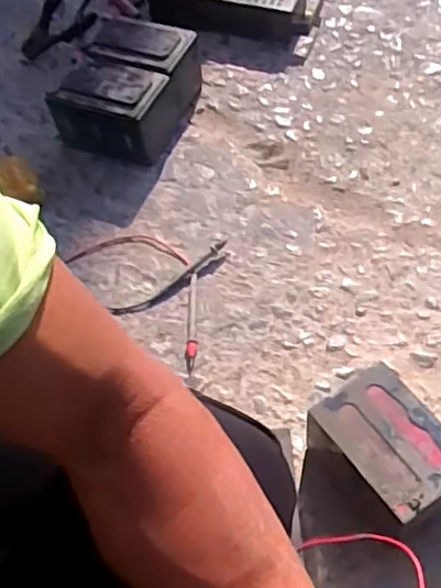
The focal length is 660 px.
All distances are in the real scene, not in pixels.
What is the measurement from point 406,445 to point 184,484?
35.5 cm

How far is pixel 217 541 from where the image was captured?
0.33 meters

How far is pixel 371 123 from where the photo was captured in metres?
1.04

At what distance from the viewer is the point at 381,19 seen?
119.3 centimetres

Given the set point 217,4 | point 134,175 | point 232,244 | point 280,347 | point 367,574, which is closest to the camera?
point 367,574

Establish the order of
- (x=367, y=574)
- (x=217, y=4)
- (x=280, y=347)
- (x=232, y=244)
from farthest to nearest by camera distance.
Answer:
(x=217, y=4) > (x=232, y=244) > (x=280, y=347) > (x=367, y=574)

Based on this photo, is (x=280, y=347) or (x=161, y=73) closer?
(x=280, y=347)

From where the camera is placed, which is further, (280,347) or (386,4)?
(386,4)

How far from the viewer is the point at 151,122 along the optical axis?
95.4 centimetres

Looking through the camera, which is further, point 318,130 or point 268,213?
point 318,130

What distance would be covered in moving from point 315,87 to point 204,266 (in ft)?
1.33

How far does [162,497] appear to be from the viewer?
0.33 meters

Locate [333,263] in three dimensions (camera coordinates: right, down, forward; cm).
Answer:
(15.3, -4.1, 88.8)

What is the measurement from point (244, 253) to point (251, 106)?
292mm

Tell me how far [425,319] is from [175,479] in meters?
0.57

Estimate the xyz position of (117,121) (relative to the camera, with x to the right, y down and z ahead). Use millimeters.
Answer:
(-139, -234, 962)

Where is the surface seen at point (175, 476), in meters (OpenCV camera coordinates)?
(-0.023, 0.093, 0.335)

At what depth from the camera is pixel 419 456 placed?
0.61 metres

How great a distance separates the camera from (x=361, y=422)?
64.7 centimetres

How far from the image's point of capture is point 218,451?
355 mm

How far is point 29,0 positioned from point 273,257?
29.25 inches

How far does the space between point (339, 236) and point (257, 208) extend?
12.3 centimetres

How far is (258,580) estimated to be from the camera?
333 mm
